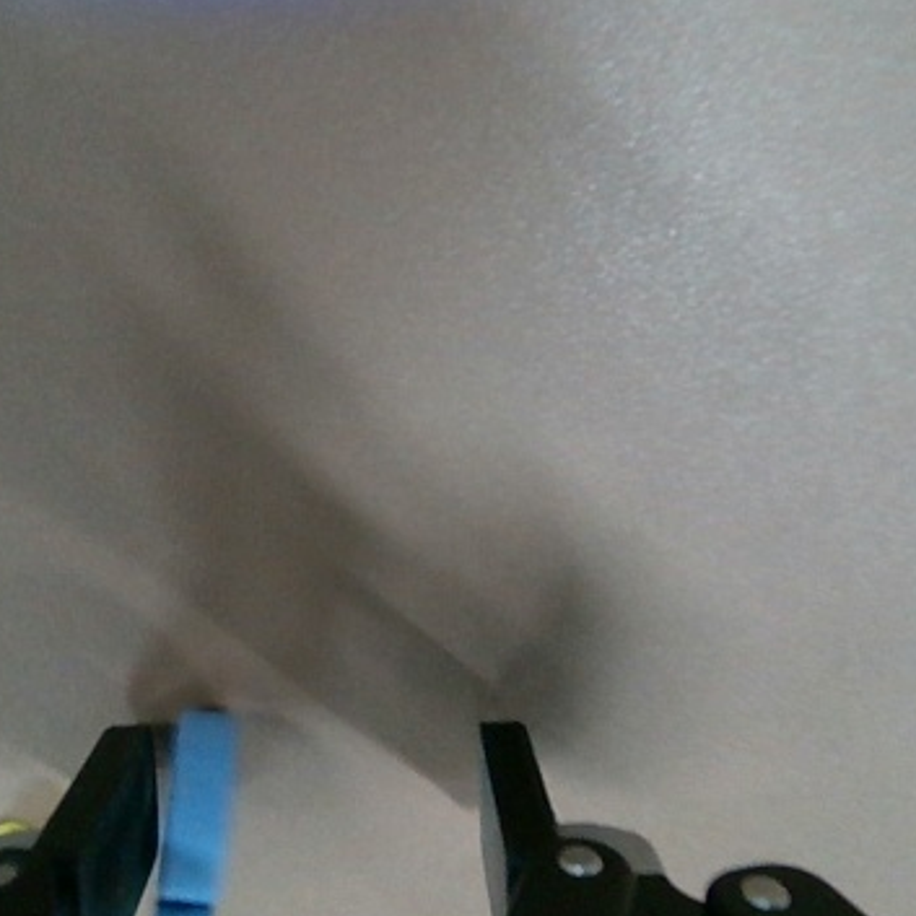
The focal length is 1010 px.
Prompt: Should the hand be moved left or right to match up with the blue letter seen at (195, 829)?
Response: The blue letter seen at (195, 829)? left.

